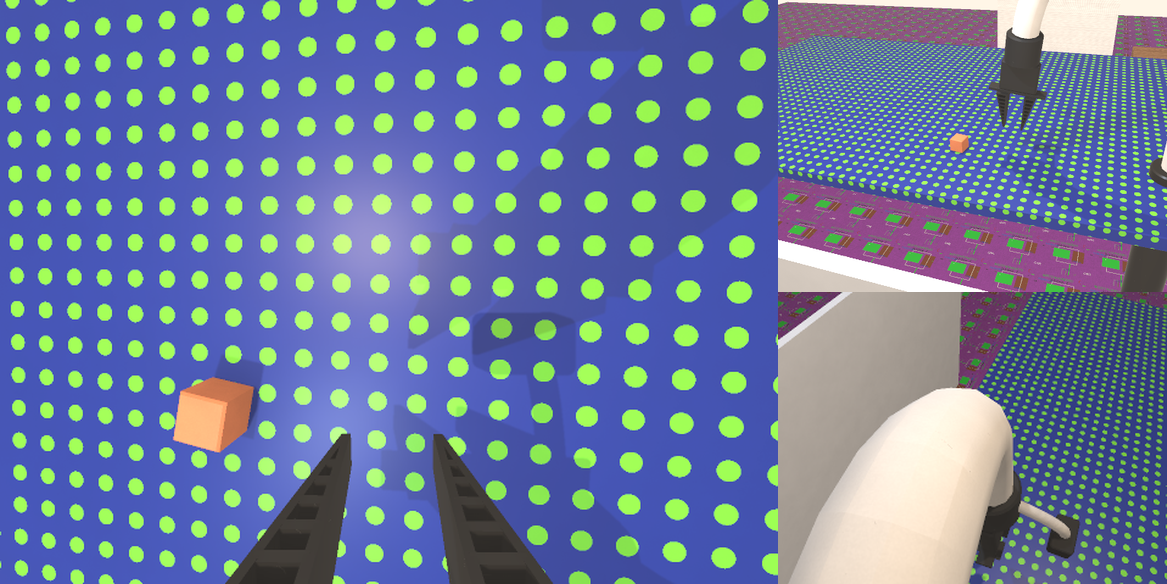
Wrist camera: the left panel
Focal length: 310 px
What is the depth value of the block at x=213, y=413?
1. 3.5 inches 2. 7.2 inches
2. 7.2 inches
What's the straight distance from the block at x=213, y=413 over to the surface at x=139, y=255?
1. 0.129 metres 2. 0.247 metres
1. 0.129 metres
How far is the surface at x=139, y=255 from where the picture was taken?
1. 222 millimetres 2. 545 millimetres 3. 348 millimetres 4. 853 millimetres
1. 222 millimetres
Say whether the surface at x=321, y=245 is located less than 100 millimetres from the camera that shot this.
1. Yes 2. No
2. No
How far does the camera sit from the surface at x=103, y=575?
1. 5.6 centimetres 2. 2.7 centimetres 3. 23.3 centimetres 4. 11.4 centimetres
3. 23.3 centimetres
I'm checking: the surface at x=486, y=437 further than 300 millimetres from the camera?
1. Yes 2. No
2. No
